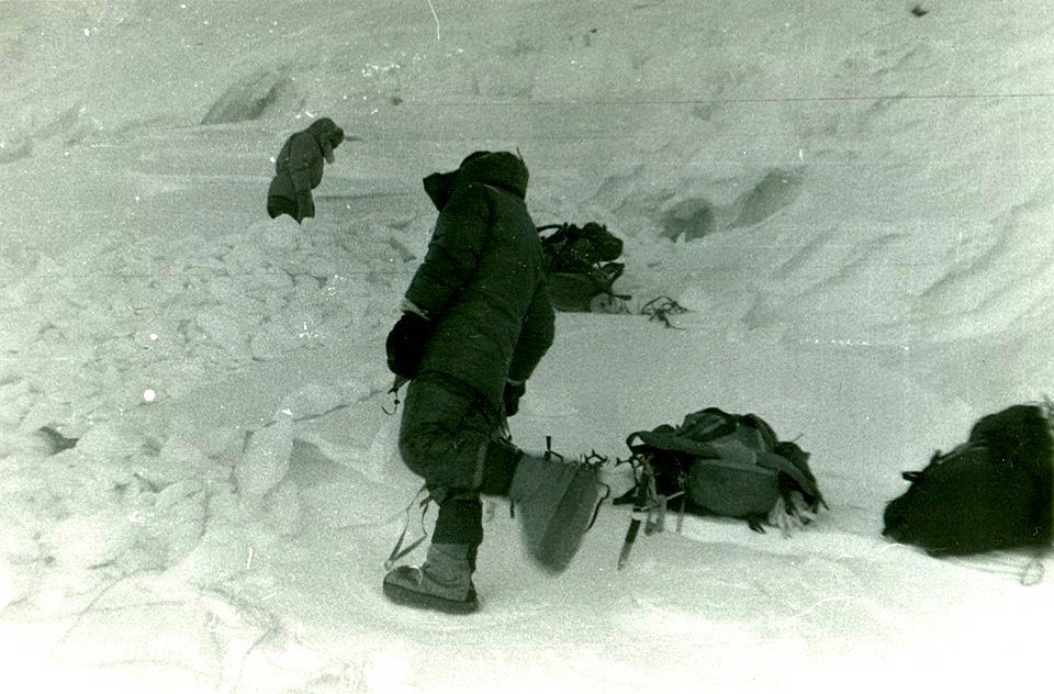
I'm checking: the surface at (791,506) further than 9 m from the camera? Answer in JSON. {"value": false}
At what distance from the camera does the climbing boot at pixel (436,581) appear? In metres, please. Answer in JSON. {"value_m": 4.02}
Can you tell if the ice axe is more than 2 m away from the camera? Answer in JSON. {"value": true}
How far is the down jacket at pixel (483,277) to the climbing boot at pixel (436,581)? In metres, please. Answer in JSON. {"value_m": 1.10}
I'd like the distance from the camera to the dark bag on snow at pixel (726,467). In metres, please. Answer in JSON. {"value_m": 4.04}
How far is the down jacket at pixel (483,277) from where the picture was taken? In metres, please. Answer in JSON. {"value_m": 3.95}
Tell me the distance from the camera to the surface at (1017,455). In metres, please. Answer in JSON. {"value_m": 4.03}
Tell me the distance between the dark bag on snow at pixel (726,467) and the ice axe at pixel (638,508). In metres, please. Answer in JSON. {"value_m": 0.36}
